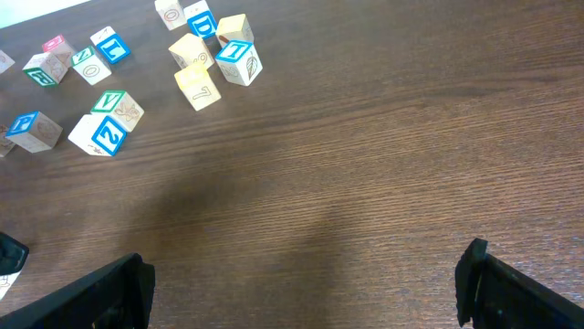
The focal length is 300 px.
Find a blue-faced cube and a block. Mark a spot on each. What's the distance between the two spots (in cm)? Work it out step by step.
Blue-faced cube: at (106, 39), depth ≈ 37.8 cm
Block: at (33, 132), depth ≈ 31.1 cm
Gap across the image ≈ 13.2 cm
Depth gap = 37.8 − 31.1 = 6.7 cm
Total distance = √(gap across the image² + depth gap²) = √(13.2² + 6.7²) = 14.8 cm
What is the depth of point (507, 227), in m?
0.176
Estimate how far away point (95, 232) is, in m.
0.250
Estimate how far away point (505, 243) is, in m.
0.172
